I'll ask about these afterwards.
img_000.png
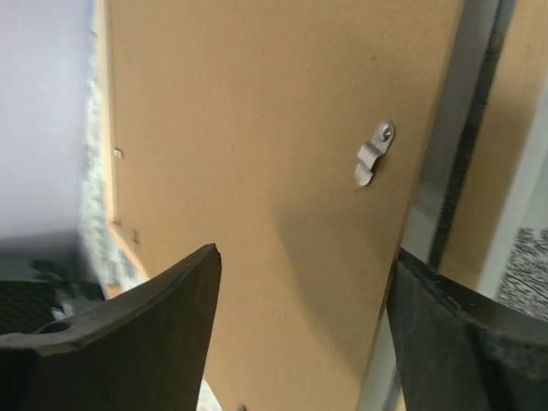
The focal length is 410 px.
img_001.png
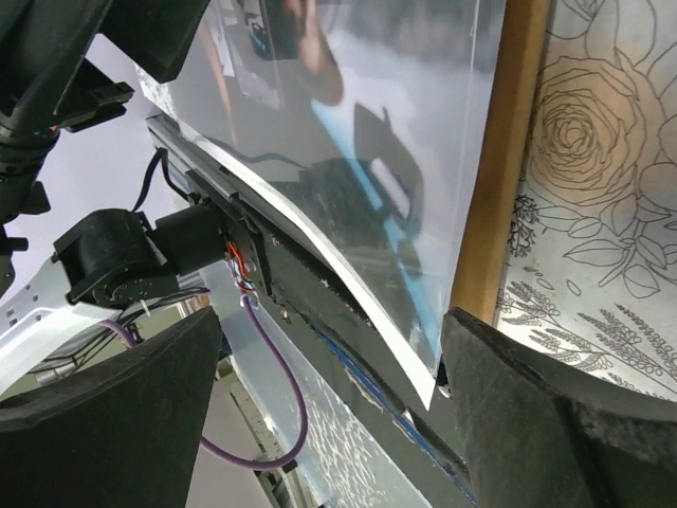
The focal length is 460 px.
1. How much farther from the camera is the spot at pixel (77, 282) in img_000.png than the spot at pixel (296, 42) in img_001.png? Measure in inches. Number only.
18.1
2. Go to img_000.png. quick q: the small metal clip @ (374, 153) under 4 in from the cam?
no
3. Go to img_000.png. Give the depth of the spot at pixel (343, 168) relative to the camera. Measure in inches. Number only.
6.6
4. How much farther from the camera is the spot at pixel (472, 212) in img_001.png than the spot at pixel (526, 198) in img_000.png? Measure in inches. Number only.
1.2
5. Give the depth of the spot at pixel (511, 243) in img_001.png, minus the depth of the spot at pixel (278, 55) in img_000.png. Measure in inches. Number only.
-1.8
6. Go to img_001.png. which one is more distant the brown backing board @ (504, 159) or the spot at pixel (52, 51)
spot at pixel (52, 51)
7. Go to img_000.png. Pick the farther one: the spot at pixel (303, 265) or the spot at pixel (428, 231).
spot at pixel (303, 265)
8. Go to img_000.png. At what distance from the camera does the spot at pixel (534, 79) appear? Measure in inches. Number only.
4.8
